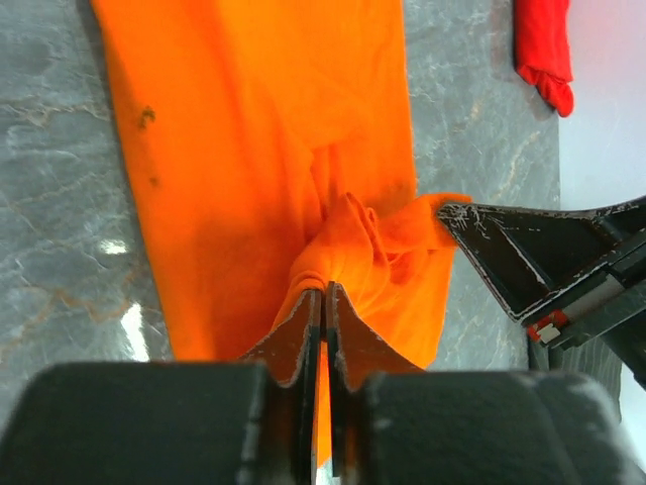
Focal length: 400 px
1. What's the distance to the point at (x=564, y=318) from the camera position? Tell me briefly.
Around 195 millimeters.
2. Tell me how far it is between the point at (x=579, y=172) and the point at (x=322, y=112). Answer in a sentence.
My estimate is 542 millimeters.
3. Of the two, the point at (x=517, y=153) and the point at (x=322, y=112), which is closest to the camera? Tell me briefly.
Going with the point at (x=322, y=112).
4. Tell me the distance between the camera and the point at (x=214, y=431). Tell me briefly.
37 millimeters from the camera.
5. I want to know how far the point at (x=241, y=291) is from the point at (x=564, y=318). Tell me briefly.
Straight line: 161 millimeters.
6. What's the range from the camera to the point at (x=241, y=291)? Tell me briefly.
Approximately 198 millimeters.
